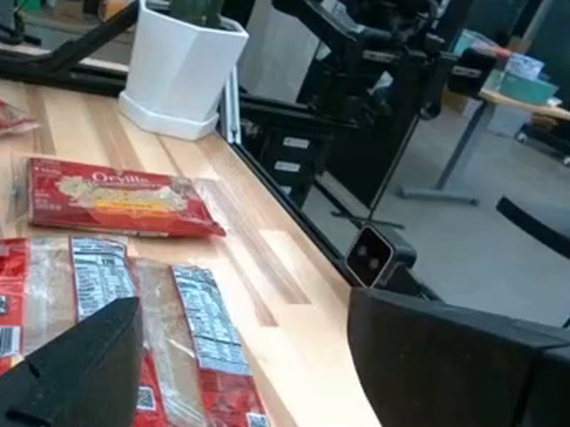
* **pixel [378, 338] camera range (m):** 0.092
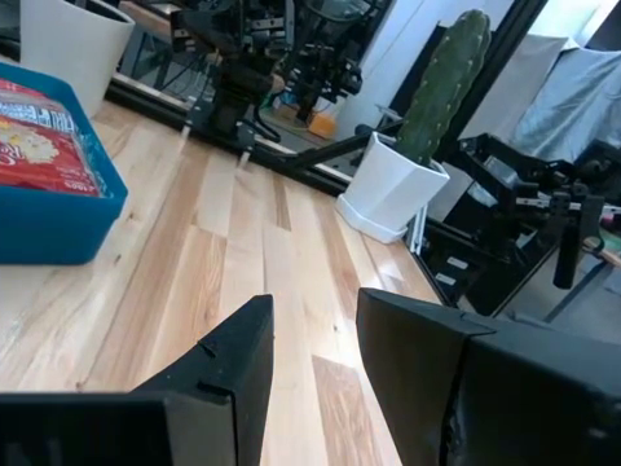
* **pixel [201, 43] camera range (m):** 0.508
